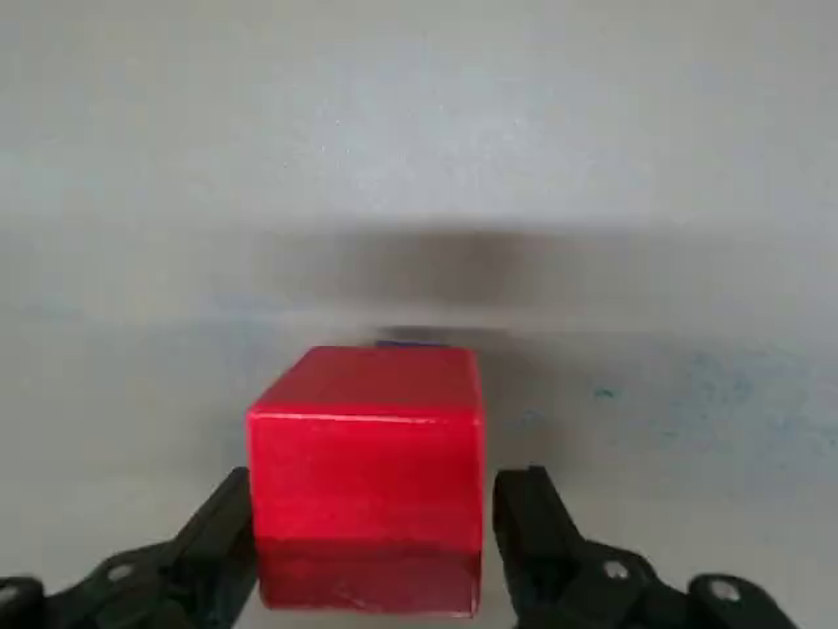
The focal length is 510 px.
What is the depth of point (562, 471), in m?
0.217
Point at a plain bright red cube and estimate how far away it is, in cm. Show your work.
Pixel: (364, 438)
Edges: (252, 481), (482, 481)
Apparent size = 482 - 252 = 230 px
Physical size ≈ 5.0 cm
Depth = focal length * physical size / apparent size = 510 * 5.0 / 230 = 11.1 cm
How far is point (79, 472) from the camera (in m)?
0.232
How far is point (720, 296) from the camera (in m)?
0.198
